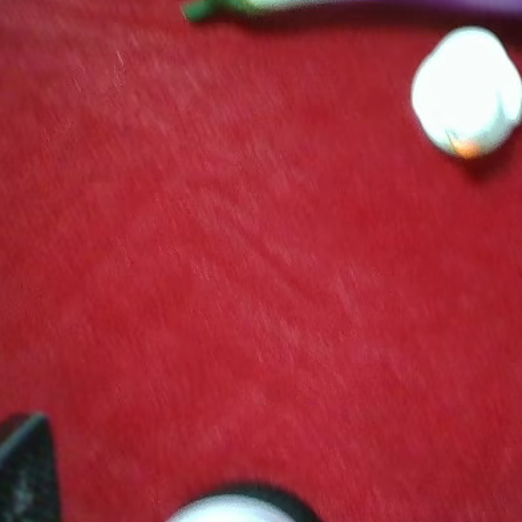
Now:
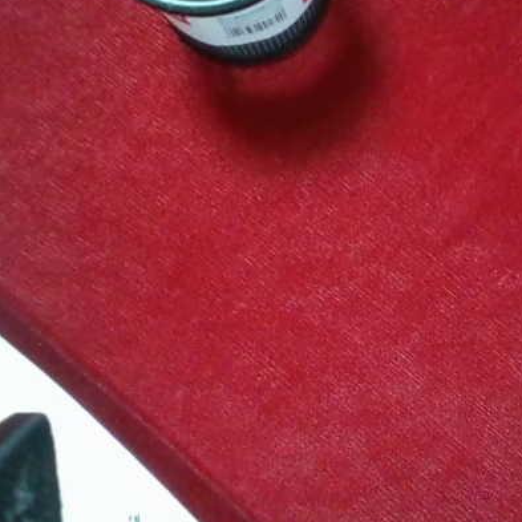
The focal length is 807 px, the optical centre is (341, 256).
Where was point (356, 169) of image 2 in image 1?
out of view
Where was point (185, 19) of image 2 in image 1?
out of view
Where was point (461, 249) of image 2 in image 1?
out of view
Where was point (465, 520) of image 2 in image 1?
out of view
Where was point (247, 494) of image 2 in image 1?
out of view
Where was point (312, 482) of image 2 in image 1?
out of view
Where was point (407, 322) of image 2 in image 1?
out of view
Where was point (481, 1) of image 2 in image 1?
out of view
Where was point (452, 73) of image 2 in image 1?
out of view
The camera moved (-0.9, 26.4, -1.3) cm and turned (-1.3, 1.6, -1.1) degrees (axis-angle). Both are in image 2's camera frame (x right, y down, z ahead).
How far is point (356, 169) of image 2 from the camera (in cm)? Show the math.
Same point in image 1: out of view, so can't triangulate
Depth by eye ≈ 37.8 cm
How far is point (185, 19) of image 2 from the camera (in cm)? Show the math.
Same point in image 1: out of view, so can't triangulate
Depth by eye ≈ 30.1 cm
